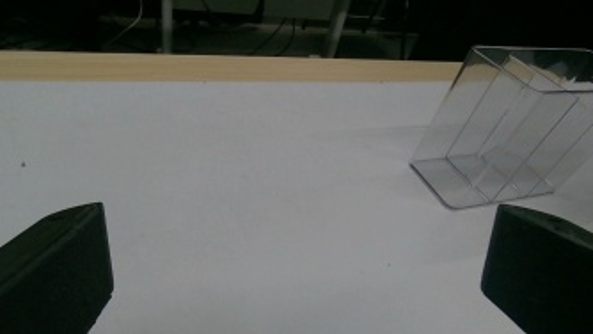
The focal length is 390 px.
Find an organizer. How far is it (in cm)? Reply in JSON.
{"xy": [517, 134], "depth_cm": 24.2}
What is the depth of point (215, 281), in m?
0.21
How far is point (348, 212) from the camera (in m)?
0.27
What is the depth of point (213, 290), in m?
0.21
